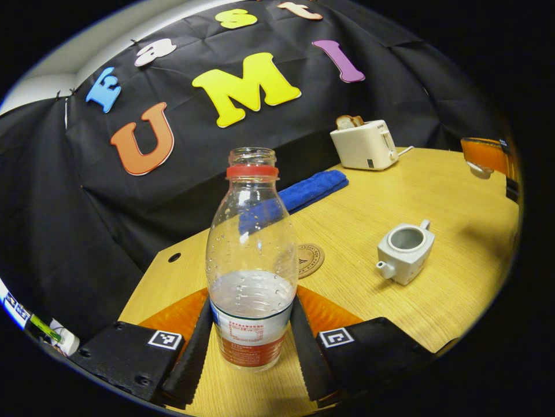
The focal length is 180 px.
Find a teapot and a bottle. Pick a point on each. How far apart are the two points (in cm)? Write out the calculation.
Teapot: at (404, 252), depth ≈ 13.0 cm
Bottle: at (251, 255), depth ≈ 9.4 cm
Difference across the image ≈ 15.1 cm
Depth difference = 13.0 − 9.4 = 3.6 cm
Total distance = √(difference across the image² + depth difference²) = √(15.1² + 3.6²) = 15.5 cm
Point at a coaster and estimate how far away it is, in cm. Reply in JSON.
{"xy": [309, 260], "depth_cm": 27.6}
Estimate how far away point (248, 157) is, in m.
0.097
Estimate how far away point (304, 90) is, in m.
0.535
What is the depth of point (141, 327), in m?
0.065
